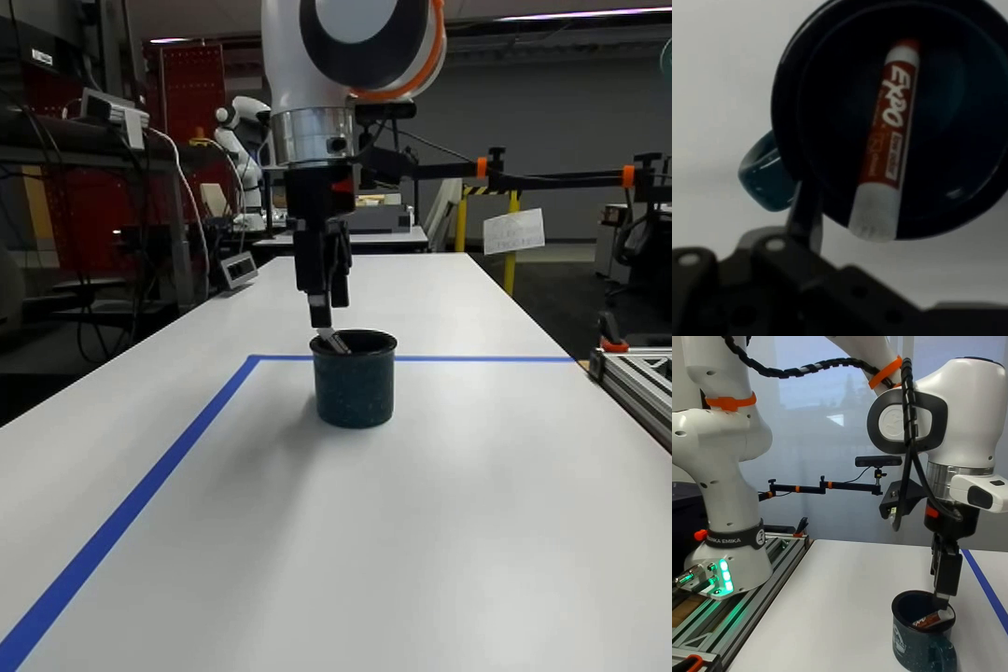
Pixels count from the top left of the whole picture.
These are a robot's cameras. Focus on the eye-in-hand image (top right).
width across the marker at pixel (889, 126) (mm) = 16
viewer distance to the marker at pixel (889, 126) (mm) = 195
